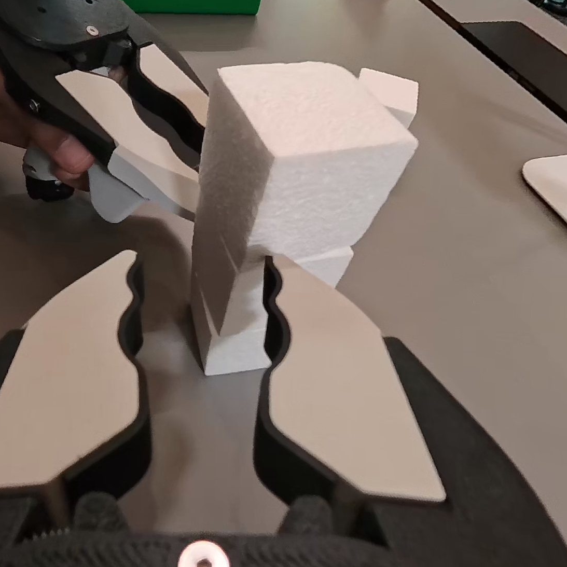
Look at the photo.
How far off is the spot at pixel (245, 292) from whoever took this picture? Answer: 16.2 cm
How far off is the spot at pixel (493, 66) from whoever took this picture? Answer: 52.5 cm
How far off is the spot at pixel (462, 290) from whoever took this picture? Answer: 31.0 cm
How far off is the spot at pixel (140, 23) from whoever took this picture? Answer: 21.5 cm
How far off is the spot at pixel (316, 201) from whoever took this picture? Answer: 13.5 cm
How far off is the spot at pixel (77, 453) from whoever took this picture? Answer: 6.3 cm
